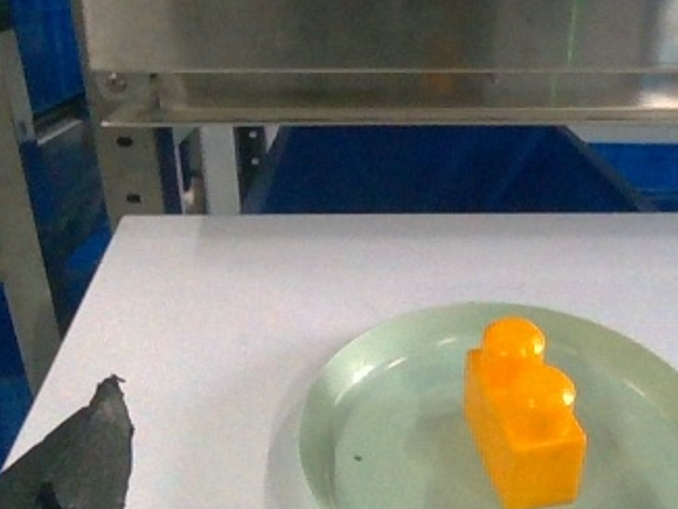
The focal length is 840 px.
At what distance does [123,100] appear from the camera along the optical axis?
522mm

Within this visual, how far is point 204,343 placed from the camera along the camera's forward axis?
448mm

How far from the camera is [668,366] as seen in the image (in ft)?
1.263

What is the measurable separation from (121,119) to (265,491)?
0.261 metres

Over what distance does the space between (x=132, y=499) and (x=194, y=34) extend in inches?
9.85

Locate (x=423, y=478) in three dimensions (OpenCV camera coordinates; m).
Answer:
(0.036, 0.095, 0.355)

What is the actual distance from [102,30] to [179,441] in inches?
9.15

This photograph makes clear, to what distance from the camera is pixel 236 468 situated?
0.369m

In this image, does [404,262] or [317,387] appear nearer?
[317,387]

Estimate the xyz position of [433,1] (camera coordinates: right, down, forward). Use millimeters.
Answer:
(52, -137, 457)

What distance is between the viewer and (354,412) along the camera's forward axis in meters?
0.390

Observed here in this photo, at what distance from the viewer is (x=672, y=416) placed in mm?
373

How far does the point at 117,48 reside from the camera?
0.478 meters

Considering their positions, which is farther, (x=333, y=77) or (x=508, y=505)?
(x=333, y=77)

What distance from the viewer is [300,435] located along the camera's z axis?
35.6 centimetres

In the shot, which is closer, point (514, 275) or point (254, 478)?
point (254, 478)

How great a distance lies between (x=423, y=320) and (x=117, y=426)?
338 mm

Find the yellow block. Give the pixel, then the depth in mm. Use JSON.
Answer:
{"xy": [523, 414], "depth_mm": 323}
